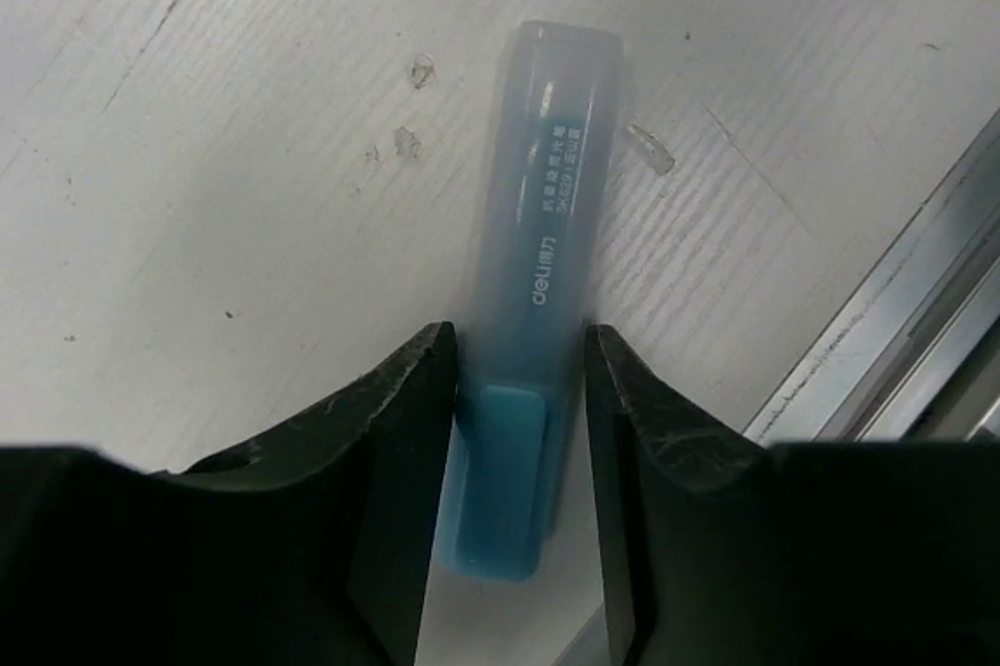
In reality, the translucent blue highlighter is 1.0 inches wide.
The longest side of the translucent blue highlighter is approximately 4.7 inches.
The range from the camera to the translucent blue highlighter is 5.6 inches.
